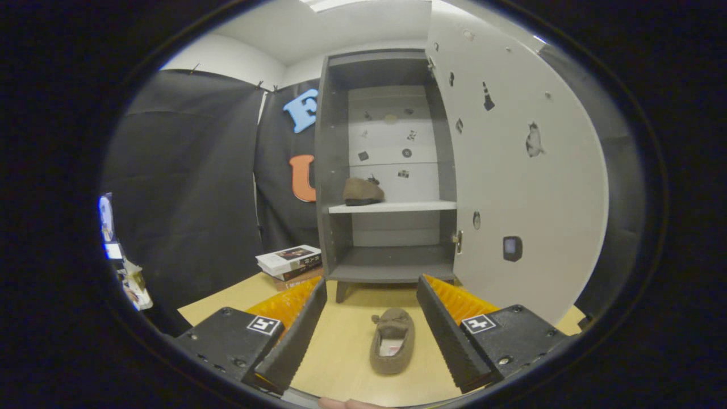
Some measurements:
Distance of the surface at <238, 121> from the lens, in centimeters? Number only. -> 85.7
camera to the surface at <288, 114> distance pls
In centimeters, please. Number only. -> 101.6
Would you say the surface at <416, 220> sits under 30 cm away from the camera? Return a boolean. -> False
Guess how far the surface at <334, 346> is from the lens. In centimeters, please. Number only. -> 29.6
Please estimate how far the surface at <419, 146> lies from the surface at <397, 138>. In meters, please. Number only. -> 0.095
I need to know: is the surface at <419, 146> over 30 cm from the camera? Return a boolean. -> True
